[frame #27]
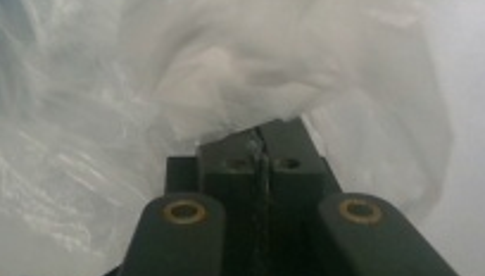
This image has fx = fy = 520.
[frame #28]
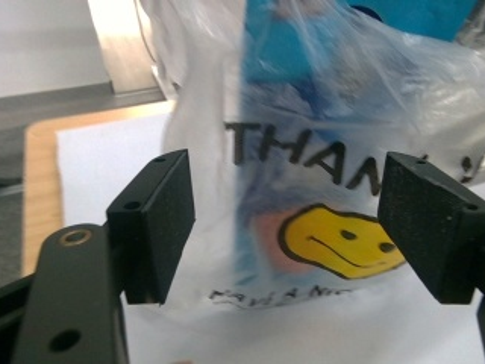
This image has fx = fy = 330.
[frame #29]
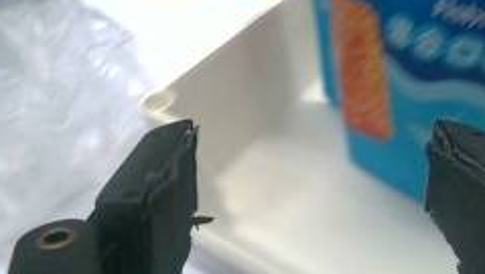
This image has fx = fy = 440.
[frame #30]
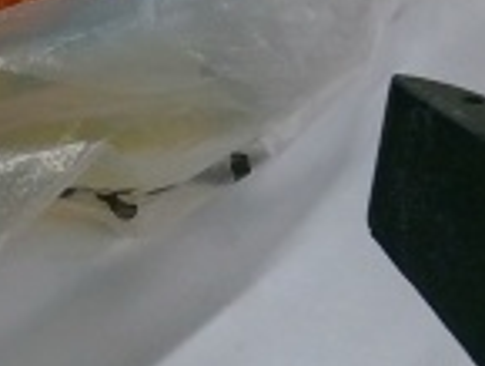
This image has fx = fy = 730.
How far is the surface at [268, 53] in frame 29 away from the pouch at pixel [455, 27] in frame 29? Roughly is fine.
roughly 14 centimeters
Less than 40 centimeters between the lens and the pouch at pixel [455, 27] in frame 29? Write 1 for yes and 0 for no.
1
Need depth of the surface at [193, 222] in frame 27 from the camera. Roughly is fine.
Roughly 7 centimeters.
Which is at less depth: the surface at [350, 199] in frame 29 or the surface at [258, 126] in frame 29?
The surface at [350, 199] in frame 29 is the nearer one.
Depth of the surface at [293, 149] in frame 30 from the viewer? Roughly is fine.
23 centimeters or so.
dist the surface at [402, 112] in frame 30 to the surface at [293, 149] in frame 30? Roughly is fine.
Estimated: 12 centimeters.
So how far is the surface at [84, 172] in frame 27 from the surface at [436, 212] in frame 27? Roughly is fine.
The distance is about 7 centimeters.
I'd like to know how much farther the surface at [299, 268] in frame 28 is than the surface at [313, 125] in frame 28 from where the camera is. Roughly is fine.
Depth difference is 10 centimeters.
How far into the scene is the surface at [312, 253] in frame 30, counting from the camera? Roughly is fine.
That's 21 centimeters.
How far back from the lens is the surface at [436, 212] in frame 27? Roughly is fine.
Looks like 11 centimeters.
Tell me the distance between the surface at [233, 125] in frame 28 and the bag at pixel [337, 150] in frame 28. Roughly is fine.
The distance is about 6 centimeters.
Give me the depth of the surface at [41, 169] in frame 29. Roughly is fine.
The depth is 32 centimeters.
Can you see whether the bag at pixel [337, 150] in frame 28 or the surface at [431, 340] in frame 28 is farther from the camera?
It's the surface at [431, 340] in frame 28.
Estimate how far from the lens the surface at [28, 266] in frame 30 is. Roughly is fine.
18 centimeters, roughly.
